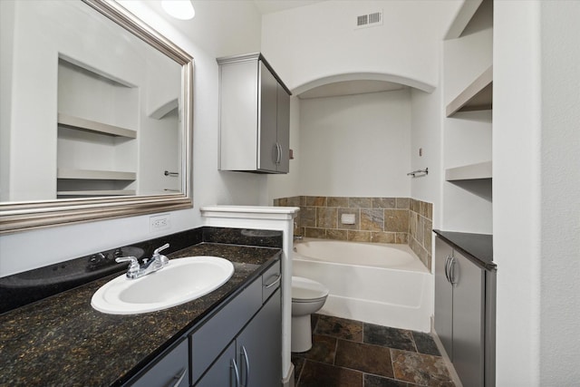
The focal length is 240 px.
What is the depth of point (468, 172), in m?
1.583
